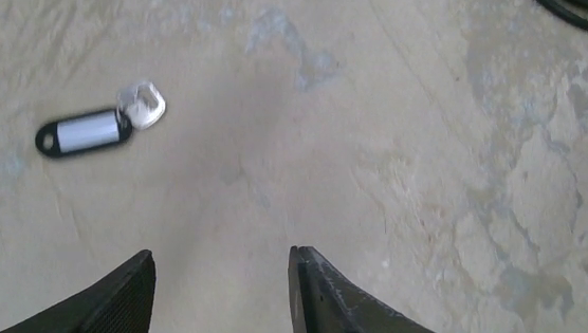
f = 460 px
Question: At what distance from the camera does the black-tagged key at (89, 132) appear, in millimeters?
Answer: Estimated at 220 mm.

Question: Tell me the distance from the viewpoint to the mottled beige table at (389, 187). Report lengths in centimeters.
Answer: It's roughly 25.9 cm from the lens.

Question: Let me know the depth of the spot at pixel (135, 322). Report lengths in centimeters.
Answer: 10.5 cm or so.

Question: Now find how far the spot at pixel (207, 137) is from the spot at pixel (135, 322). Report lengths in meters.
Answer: About 0.146 m.

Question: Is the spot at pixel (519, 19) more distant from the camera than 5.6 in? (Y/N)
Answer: Y

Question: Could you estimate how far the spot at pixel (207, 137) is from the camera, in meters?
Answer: The spot at pixel (207, 137) sits about 0.241 m away.

